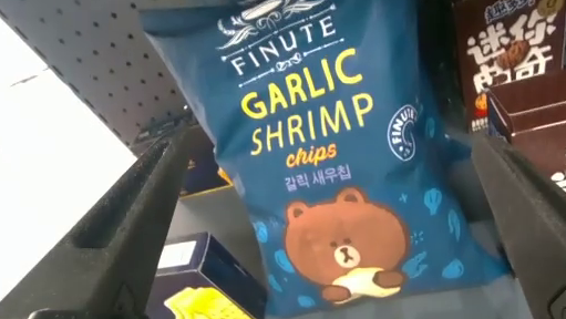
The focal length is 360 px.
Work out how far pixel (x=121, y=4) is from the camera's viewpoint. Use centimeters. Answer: 36.8 cm
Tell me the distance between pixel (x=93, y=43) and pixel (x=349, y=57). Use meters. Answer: 0.310 m
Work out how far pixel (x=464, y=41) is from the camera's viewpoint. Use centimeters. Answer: 31.9 cm
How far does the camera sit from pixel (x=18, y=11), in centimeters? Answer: 38.9 cm
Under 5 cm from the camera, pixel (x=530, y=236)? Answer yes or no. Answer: no
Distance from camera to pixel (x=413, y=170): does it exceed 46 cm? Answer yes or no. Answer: no
